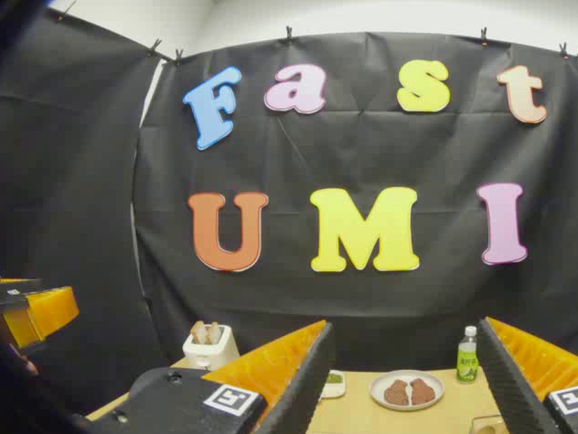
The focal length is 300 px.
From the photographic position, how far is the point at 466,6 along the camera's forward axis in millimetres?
893

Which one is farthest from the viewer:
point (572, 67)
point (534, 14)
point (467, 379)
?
point (534, 14)

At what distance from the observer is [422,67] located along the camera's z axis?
90.6 cm

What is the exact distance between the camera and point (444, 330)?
2.637ft

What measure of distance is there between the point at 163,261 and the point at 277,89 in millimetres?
822

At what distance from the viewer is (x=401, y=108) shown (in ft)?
3.024

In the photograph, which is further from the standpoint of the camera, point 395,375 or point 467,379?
point 395,375

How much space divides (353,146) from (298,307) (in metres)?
0.643

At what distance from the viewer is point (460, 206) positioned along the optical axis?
0.833 meters

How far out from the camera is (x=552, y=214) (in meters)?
0.706

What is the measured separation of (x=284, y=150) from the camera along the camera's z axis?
1.012 meters

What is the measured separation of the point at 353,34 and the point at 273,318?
1273 mm

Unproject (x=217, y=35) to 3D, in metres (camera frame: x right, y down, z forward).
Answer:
(-0.446, -0.926, 1.119)

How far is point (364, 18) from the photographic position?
1014 mm

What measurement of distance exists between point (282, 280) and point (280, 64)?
3.038 ft

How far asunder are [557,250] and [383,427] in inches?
34.28

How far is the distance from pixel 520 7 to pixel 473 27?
1.488 ft

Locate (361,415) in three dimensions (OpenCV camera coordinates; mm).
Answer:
(120, 568, 572)

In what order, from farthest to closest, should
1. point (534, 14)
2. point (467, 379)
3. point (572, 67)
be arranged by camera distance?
point (534, 14)
point (572, 67)
point (467, 379)

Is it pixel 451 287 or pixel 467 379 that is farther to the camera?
pixel 451 287

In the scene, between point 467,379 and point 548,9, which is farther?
point 548,9

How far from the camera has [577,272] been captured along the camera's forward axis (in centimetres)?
63.5

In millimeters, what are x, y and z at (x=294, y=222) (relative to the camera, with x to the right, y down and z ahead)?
(16, 19, 980)
